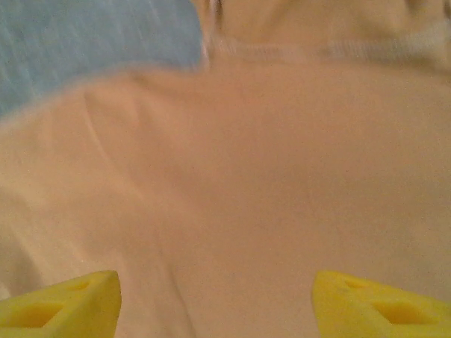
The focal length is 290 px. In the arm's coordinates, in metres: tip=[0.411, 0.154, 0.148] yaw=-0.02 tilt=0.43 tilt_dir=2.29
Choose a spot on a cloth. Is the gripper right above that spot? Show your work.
Cloth: at (252, 171)
Spot straight below the gripper: (266, 198)
Offset right in the image ≈ -0.011 m
Offset up in the image ≈ 0.019 m
Image right, in the arm's axes = (cos(yaw), sin(yaw)) = (cos(-0.02), sin(-0.02)) = (1.000, -0.020)
Image up, in the arm's axes = (-sin(yaw), cos(yaw)) = (0.020, 1.000)
Move = offset right × image right + offset up × image up = -0.011 × (1.000, -0.020) + 0.019 × (0.020, 1.000) = (-0.011, 0.019) m
Target = tip + move = (0.411, 0.154) + (-0.011, 0.019) = (0.400, 0.173) m
Length of the move = √((-0.011)² + 0.019²) = 0.022 m
Lined up (within 0.02 m)? 0.022 ≥ 0.02, so no
